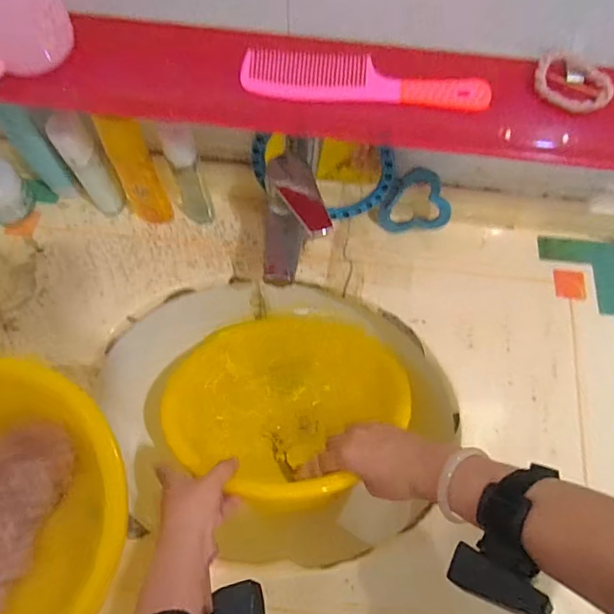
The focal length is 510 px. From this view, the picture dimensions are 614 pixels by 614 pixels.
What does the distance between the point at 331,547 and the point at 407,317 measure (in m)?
0.287

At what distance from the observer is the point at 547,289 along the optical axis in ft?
2.018

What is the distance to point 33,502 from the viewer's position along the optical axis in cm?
49.4

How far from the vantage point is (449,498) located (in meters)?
0.410

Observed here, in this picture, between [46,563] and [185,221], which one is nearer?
[46,563]

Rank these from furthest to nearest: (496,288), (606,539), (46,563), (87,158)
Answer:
1. (496,288)
2. (87,158)
3. (46,563)
4. (606,539)

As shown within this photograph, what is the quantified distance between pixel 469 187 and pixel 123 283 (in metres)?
0.427

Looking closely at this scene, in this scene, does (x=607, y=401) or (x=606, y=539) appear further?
(x=607, y=401)

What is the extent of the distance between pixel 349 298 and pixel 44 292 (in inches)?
14.28

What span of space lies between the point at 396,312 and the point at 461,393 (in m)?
0.117

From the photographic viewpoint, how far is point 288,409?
684 millimetres

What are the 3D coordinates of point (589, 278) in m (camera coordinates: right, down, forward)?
(0.340, -0.035, 0.618)

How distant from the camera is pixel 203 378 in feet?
2.217

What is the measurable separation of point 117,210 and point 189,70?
0.879 ft

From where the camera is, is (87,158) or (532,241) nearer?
(87,158)

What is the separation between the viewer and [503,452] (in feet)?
1.769

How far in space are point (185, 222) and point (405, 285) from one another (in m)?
0.286

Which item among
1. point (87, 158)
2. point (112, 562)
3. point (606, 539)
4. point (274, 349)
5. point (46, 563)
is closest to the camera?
point (606, 539)

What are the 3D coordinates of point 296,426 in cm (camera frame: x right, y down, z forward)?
(-1.4, 15.8, 67.2)

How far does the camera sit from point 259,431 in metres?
0.667

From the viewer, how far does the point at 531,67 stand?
0.418 metres

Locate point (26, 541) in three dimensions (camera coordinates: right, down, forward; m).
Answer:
(-0.266, 0.222, 0.479)

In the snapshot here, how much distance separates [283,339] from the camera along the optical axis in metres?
0.716
